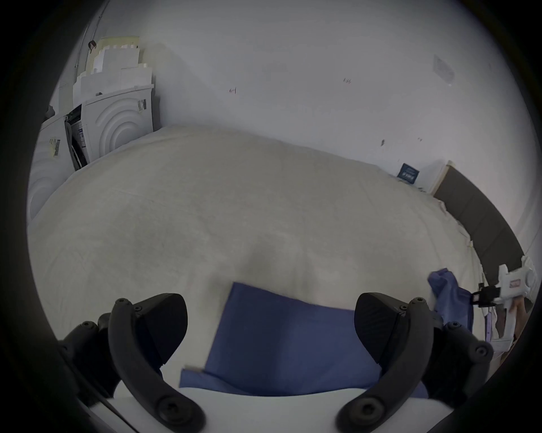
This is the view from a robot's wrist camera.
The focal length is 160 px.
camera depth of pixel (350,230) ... 35 centimeters
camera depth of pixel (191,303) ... 18 centimeters
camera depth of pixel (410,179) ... 86 centimeters
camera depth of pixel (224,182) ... 41 centimeters
